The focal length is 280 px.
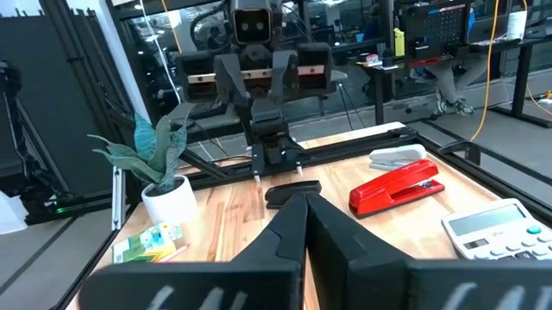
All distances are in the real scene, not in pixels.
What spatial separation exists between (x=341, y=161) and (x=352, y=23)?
3.31 m

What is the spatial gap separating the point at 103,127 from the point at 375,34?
3.63 m

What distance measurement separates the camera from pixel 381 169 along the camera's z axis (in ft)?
2.04

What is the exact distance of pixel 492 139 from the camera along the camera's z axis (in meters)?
2.41

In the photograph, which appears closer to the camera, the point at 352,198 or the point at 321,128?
the point at 352,198

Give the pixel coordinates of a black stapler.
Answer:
[291, 191]

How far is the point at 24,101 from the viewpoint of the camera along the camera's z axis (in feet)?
7.67

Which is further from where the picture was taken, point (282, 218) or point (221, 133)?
point (221, 133)

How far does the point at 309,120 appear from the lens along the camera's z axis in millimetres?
3754

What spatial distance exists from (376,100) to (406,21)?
0.81m

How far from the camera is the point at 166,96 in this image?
358.5cm

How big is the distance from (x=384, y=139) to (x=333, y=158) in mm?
155

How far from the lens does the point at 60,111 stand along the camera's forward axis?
248.0 centimetres

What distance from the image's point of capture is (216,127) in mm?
1017

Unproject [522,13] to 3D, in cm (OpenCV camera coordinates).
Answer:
(196.3, -116.4, 225.9)

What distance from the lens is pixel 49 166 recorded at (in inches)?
96.20

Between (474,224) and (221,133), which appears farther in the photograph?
(221,133)

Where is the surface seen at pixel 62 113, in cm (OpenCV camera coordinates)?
(-197.7, -38.3, 248.8)
